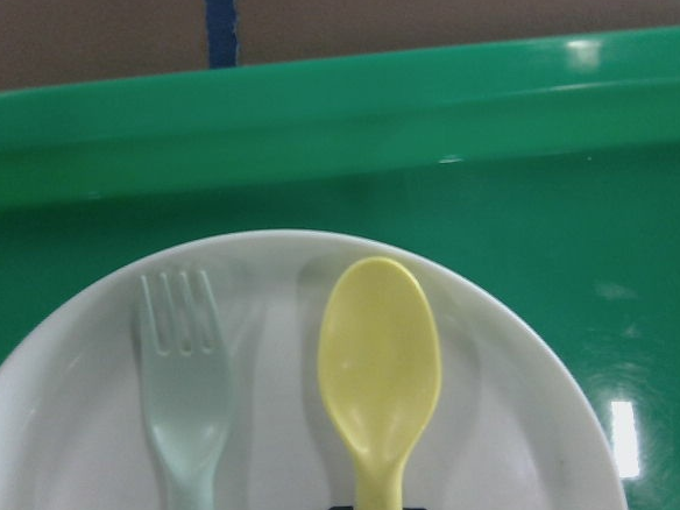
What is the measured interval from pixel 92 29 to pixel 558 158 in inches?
5.82

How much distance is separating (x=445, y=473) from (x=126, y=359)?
0.097 metres

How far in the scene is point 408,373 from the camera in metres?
0.146

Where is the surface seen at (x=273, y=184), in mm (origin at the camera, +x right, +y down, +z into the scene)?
(-20, -21, 162)

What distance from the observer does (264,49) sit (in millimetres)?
166

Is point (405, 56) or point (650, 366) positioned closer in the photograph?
point (405, 56)

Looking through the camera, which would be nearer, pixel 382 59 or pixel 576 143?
pixel 382 59

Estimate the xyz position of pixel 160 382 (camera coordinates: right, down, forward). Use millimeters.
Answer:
(-49, 35, 149)

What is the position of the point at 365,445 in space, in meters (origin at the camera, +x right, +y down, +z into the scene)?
(0.007, 0.050, 0.143)

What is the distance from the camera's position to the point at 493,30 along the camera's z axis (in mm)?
167

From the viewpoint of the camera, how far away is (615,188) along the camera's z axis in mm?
165

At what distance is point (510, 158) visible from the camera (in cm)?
16.4

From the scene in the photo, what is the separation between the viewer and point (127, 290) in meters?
0.141

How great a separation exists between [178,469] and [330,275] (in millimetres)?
67

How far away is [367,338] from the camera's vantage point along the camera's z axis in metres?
0.147

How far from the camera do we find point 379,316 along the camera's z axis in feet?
0.481

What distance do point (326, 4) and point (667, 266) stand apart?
132mm

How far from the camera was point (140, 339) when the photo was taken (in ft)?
0.495

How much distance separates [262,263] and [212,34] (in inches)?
2.95

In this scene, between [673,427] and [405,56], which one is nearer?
[405,56]

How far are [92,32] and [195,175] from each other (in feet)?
0.190
